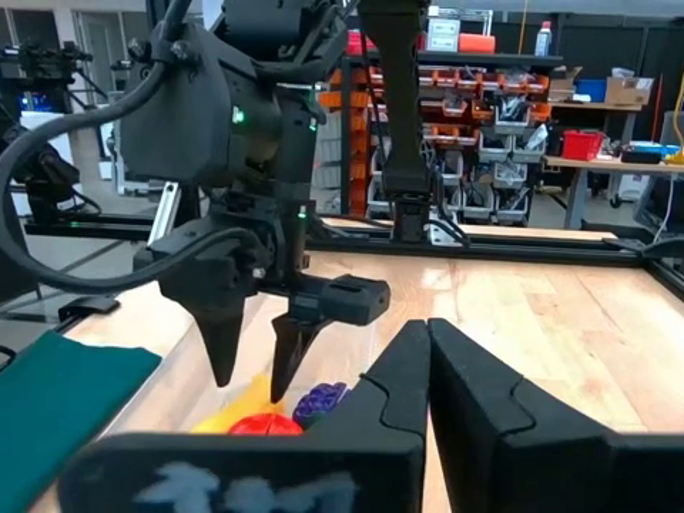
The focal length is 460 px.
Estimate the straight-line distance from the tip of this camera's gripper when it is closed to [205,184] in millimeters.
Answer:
173

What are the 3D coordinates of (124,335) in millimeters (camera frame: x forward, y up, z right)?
(496, -82, -223)

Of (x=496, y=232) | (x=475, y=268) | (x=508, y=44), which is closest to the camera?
(x=475, y=268)

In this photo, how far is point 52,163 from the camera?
748 mm

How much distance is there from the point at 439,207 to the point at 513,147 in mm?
1595

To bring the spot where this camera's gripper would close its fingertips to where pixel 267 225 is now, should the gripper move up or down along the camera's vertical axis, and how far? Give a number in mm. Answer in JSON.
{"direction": "up", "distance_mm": 38}

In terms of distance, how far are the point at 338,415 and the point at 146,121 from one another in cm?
22.2

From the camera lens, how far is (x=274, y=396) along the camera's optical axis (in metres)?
0.34

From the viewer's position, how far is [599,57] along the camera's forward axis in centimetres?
333.0

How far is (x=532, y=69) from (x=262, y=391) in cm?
214.9

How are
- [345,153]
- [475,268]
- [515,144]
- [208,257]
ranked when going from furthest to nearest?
[345,153] > [515,144] > [475,268] > [208,257]

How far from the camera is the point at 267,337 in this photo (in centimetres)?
49.1

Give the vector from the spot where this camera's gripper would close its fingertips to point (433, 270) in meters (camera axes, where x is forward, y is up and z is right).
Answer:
(0.555, -0.001, 0.114)

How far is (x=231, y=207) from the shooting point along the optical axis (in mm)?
296

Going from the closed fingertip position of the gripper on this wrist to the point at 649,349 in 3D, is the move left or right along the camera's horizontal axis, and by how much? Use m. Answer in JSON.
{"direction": "right", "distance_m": 0.303}

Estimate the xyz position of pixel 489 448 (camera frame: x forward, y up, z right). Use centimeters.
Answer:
(6.1, -2.6, 2.0)

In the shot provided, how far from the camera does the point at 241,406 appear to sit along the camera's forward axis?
339mm

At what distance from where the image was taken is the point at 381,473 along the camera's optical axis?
1.38 inches

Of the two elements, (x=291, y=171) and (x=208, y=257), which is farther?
(x=291, y=171)

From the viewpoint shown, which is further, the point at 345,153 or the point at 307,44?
the point at 345,153

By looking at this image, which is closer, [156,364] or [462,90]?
[156,364]

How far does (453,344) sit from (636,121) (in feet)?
13.46

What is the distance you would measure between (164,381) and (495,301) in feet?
1.25

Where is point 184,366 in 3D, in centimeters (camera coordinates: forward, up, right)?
(44.2, -10.3, -14.5)

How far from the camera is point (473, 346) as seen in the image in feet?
0.28

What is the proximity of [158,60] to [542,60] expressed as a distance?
2163 mm

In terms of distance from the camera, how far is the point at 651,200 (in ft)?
8.53
